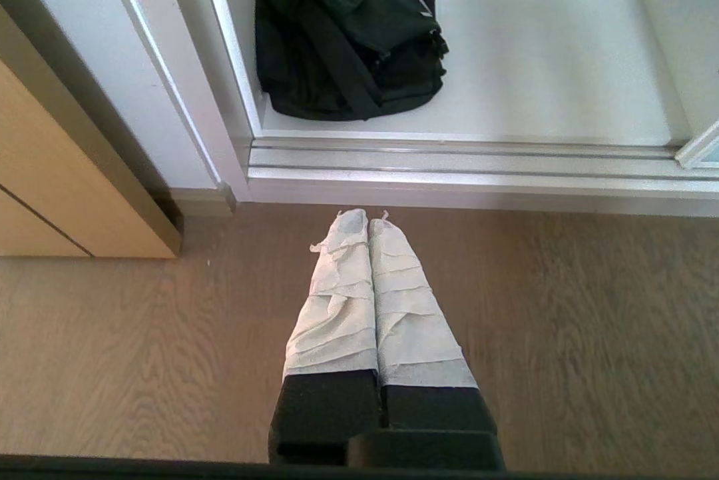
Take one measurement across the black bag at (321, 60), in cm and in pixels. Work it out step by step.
Real size: about 33.8 cm
Endpoints: (257, 60), (440, 60)
Size in the image = 440 - 257 = 183 px
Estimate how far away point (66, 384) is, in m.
0.704
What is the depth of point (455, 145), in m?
0.788
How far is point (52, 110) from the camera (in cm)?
43.4
